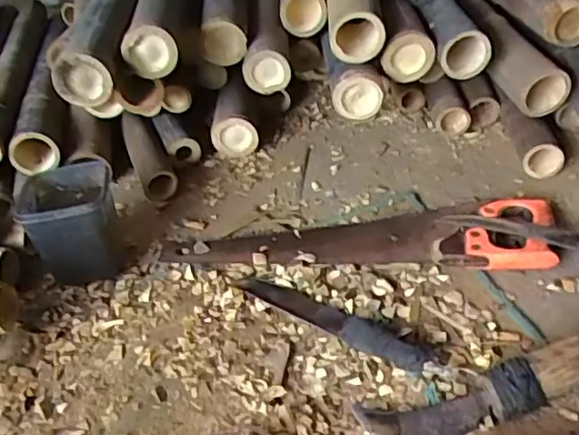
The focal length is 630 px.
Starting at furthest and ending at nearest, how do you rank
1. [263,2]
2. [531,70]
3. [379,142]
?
[263,2] > [379,142] > [531,70]

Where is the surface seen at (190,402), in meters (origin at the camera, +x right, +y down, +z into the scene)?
(-0.105, 0.196, 0.662)

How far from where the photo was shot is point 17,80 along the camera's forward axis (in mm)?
1042

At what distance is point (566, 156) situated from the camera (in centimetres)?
90.1

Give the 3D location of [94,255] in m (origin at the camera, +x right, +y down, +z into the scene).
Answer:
(-0.248, 0.048, 0.792)

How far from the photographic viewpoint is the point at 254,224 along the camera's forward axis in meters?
0.88

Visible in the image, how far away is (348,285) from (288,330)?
95 millimetres

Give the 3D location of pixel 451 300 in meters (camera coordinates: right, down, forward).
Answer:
(0.188, 0.097, 0.732)

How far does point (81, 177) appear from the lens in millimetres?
829

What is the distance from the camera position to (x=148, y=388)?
0.68 meters

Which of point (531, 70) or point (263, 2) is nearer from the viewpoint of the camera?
point (531, 70)

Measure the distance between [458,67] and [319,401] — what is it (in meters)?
0.51

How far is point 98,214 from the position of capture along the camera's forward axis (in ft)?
2.43

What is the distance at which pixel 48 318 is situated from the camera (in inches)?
30.18

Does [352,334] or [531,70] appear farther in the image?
[531,70]

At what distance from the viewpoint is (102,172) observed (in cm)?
82.7

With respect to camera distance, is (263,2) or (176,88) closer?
(176,88)

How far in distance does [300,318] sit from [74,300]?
0.29 metres

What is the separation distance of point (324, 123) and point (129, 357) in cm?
52.5

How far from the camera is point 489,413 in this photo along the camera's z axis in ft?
2.00

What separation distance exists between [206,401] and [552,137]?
58.2 cm

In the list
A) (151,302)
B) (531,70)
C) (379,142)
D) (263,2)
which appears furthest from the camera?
(263,2)

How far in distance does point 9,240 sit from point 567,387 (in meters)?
0.69
